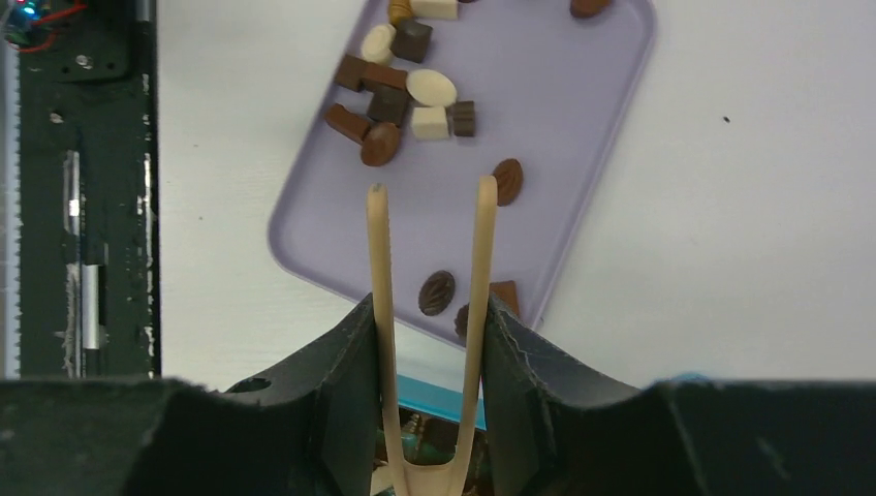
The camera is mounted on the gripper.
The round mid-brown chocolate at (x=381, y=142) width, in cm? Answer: 2.6 cm
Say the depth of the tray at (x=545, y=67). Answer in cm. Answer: 34.8 cm
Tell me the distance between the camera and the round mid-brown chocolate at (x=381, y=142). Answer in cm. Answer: 33.5 cm
